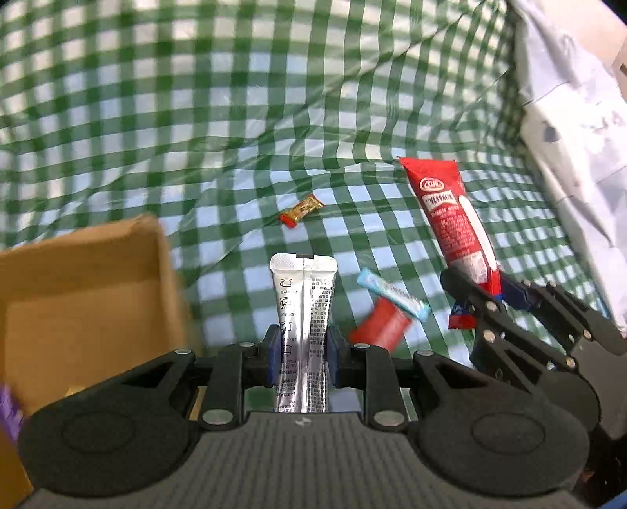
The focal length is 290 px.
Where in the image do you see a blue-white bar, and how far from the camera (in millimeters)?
(392,293), 375 millimeters

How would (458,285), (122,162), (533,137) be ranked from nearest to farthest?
(458,285)
(122,162)
(533,137)

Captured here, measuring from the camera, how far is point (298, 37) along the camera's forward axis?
0.355m

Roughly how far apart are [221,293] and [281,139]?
0.855 ft

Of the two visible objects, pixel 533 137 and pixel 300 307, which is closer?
pixel 300 307

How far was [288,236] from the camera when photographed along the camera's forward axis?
1.289 feet

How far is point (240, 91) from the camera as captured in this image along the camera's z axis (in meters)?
0.390

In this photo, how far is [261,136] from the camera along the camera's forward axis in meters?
0.423

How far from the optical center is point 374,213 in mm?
438

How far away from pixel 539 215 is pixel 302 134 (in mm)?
600

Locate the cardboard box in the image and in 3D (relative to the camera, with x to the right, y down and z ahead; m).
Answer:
(78, 298), at (-0.270, 0.044, 0.269)

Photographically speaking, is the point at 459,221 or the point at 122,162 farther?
the point at 122,162

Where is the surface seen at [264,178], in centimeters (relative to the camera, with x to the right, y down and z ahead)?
(-6.2, -12.6, 43.0)

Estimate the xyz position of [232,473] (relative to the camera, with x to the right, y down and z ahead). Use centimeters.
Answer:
(-1.4, 4.0, 4.3)

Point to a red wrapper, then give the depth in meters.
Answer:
(378, 329), 0.343 meters

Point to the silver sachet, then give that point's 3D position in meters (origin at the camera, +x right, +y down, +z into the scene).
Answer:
(304, 298), at (0.000, 0.019, 0.148)

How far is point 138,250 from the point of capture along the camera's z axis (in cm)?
25.0

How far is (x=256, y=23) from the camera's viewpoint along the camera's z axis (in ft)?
1.055

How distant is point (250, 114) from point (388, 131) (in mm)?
259

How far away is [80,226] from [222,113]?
0.923 feet

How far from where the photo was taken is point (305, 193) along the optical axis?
0.431m
